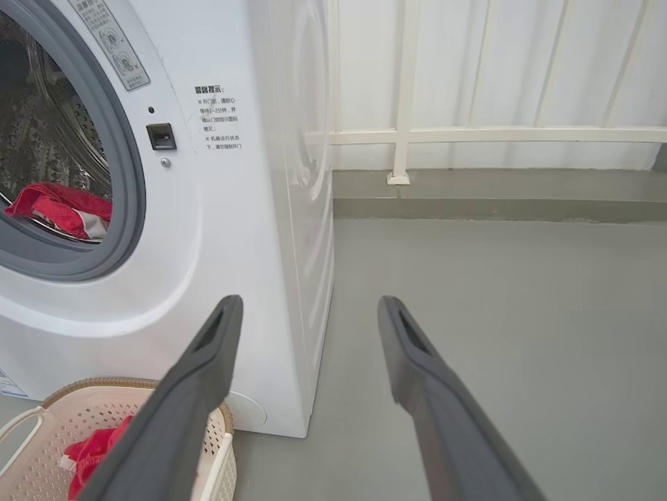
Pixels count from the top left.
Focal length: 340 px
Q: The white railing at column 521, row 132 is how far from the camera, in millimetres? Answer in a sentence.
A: Along the camera's viewing axis, the white railing at column 521, row 132 is 1186 millimeters out.
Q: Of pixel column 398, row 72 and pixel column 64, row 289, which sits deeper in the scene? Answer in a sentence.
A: Of pixel column 398, row 72 and pixel column 64, row 289, the camera is farther from pixel column 398, row 72.
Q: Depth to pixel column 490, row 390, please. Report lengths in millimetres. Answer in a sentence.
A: Pixel column 490, row 390 sits 618 millimeters from the camera.
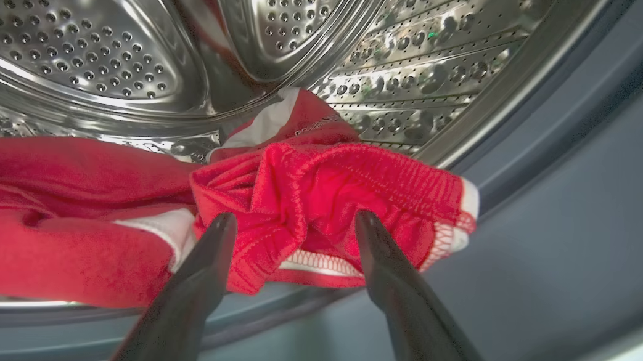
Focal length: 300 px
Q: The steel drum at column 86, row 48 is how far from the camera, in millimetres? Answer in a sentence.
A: Along the camera's viewing axis, the steel drum at column 86, row 48 is 289 millimeters out.
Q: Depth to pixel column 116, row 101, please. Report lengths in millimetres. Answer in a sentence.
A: Pixel column 116, row 101 sits 329 millimeters from the camera.
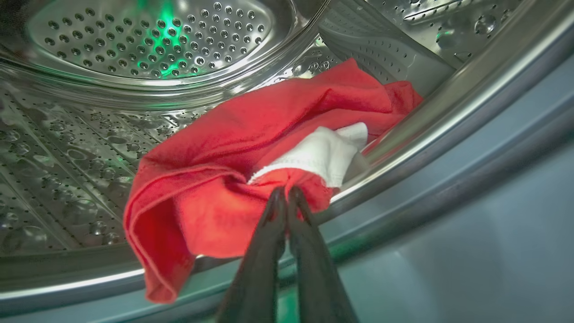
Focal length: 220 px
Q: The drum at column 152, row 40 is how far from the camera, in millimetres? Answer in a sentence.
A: Along the camera's viewing axis, the drum at column 152, row 40 is 278 millimeters out.
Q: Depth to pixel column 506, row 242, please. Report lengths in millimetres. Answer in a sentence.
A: Pixel column 506, row 242 sits 84 millimeters from the camera.
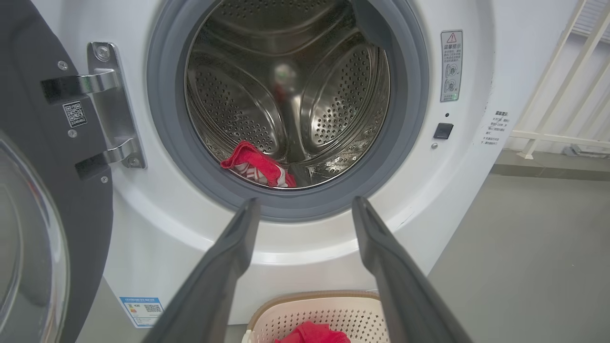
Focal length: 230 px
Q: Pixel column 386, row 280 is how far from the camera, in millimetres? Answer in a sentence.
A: Along the camera's viewing axis, pixel column 386, row 280 is 69 millimeters out.
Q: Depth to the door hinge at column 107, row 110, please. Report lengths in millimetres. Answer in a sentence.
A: The door hinge at column 107, row 110 sits 245 millimeters from the camera.
